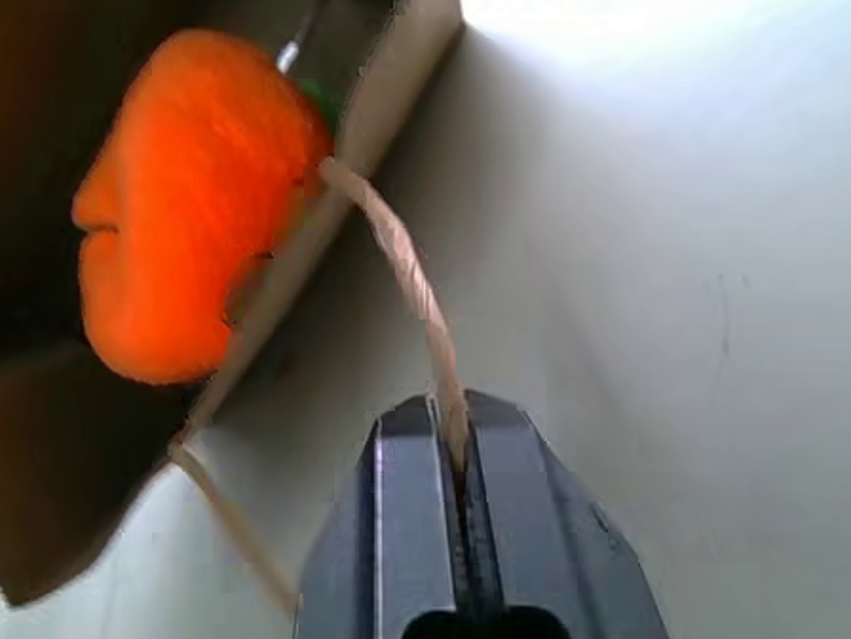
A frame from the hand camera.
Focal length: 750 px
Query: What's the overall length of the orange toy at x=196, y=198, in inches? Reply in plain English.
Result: Along its longest axis, the orange toy at x=196, y=198 measures 3.5 inches.
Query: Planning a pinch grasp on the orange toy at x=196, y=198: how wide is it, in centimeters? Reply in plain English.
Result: Side to side, the width of the orange toy at x=196, y=198 is about 5.3 centimeters.
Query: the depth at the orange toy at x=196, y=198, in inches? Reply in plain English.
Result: Seen from the camera, the orange toy at x=196, y=198 lies at a depth of 7.1 inches.
